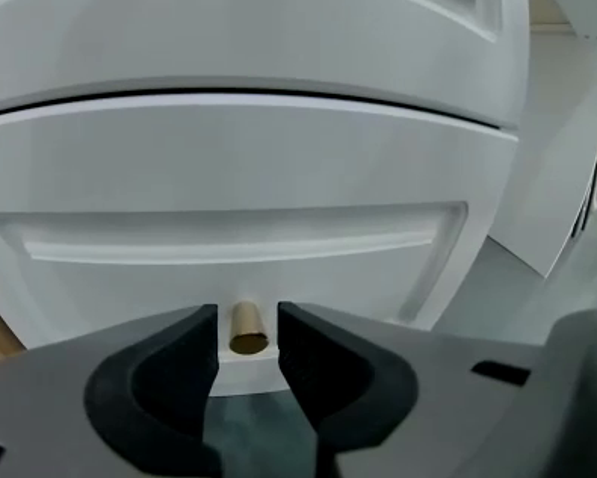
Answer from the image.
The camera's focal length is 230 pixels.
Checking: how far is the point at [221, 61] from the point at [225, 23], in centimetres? Roughly 1.5 centimetres.
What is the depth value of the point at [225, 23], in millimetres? Close to 57 millimetres.
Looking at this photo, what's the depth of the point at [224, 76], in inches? Maybe 2.7 inches.
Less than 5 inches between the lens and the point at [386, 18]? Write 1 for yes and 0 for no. 1
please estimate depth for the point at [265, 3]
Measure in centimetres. Somewhere near 5.7 centimetres.
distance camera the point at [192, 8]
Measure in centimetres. The depth is 5.0 centimetres.
